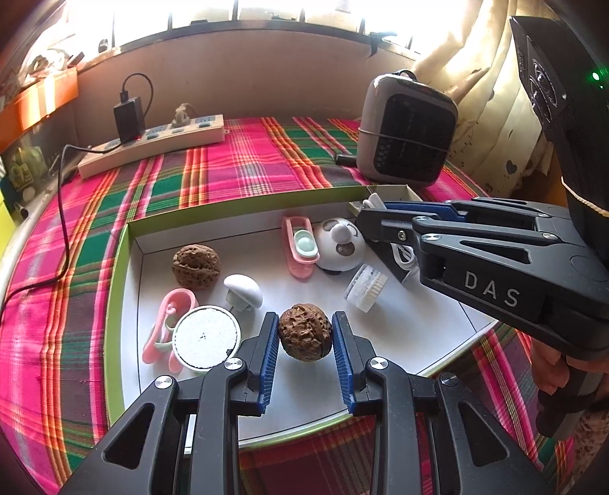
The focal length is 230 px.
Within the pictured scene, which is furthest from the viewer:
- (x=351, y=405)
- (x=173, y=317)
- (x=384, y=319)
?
(x=384, y=319)

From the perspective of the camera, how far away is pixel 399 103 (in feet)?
0.61

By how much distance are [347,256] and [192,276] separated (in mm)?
101

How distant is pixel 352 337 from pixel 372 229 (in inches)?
2.60

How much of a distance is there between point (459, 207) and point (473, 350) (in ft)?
0.36

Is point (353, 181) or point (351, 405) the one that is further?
point (353, 181)

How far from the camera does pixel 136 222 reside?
0.13 meters

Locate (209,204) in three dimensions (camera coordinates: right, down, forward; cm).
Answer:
(-6.5, -3.7, 14.9)

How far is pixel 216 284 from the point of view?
14.9 centimetres

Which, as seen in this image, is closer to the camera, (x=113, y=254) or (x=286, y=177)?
(x=113, y=254)

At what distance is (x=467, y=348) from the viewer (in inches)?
4.23

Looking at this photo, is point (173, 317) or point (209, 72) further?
point (209, 72)

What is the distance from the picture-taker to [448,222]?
8.6 centimetres

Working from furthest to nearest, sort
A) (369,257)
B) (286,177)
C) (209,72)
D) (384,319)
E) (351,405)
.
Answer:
(209,72) → (286,177) → (369,257) → (384,319) → (351,405)

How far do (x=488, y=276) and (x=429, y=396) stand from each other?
4.4 centimetres

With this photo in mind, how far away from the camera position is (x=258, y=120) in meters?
0.38

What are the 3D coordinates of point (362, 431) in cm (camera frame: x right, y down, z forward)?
(3.2, 9.5, 10.1)

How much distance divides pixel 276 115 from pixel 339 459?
0.56 metres

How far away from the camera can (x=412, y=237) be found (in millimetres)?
104

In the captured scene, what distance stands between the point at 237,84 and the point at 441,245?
0.50 m

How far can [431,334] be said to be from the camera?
14.2cm

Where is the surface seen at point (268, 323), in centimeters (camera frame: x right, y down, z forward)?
(-1.7, 3.1, 10.8)

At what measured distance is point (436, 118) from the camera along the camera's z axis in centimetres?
19.4
